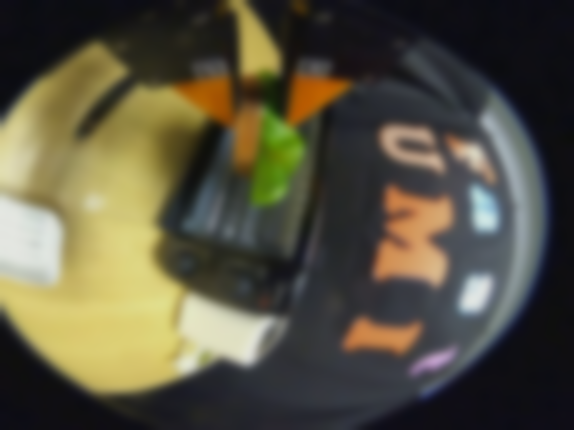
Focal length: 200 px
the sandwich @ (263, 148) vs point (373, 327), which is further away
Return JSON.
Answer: {"result": "point (373, 327)"}
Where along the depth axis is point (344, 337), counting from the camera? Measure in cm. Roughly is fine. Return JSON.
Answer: {"result_cm": 53}
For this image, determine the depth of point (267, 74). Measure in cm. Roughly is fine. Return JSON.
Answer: {"result_cm": 10}
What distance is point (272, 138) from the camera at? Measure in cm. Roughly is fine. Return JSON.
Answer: {"result_cm": 12}
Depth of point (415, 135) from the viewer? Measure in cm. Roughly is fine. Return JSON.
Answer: {"result_cm": 70}
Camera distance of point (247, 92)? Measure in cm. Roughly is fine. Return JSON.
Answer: {"result_cm": 10}
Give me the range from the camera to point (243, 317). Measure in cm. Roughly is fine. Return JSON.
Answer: {"result_cm": 24}
